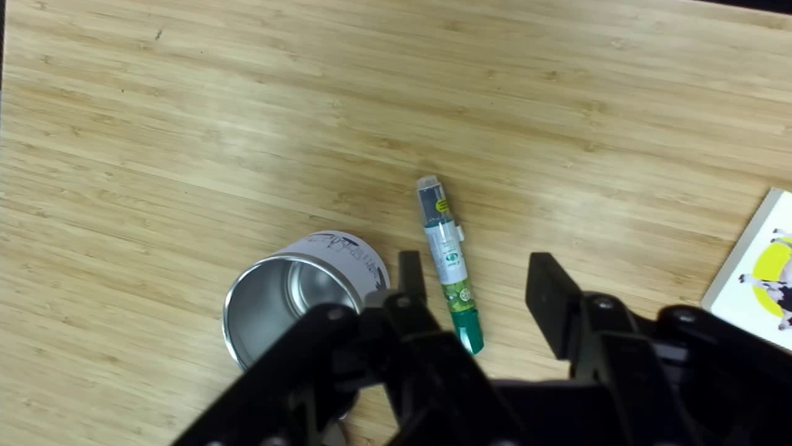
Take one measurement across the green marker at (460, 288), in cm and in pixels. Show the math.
Physical size ≈ 12.8 cm
Endpoints: (426, 176), (479, 350)
Apparent size = √((479 − 426)² + (350 − 176)²) = 182 px
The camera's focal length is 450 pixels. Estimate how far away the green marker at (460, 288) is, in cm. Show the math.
Distance = focal length × physical size / apparent size = 450 × 12.8 / 182 = 31.6 cm
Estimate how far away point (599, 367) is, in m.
0.097
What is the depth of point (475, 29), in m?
0.303
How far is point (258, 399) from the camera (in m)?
0.089
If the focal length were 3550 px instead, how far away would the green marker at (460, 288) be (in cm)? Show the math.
Distance = focal length × physical size / apparent size = 3550 × 12.8 / 182 = 249.7 cm
